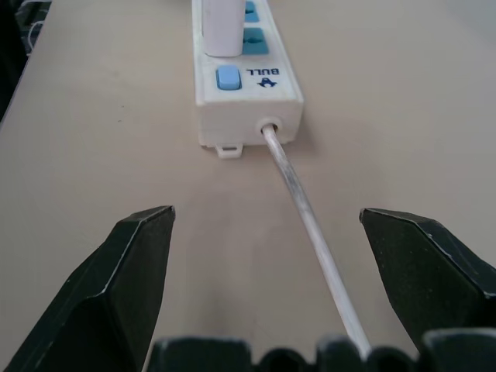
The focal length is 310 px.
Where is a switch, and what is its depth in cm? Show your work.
Location: (228, 77)
Opposite edges: (215, 77), (240, 77)
Span in the image = 240 - 215 = 25 px
Real span ≈ 1.4 cm
Depth = focal length · real span / span in the image = 310 · 1.4 / 25 = 17.4 cm
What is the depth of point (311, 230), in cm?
14.0
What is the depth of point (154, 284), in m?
0.08
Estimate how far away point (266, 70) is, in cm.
18.7
